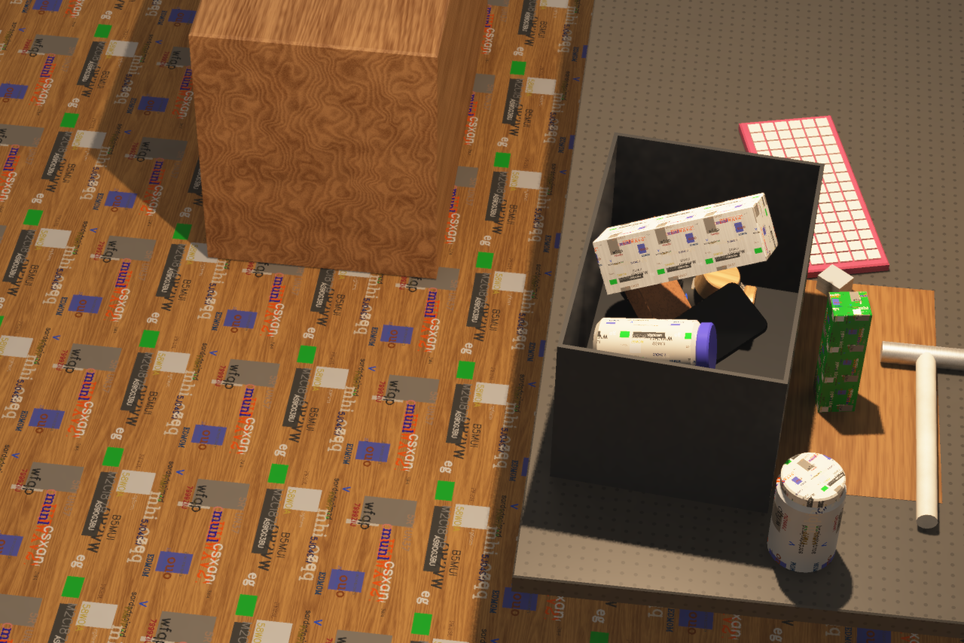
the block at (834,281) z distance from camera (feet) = 10.0
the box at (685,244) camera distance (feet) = 9.1
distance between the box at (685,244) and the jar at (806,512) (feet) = 1.1
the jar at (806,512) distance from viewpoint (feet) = 8.8
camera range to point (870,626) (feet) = 8.9
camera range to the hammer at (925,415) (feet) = 9.5
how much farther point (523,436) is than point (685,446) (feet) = 3.8
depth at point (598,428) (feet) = 9.1
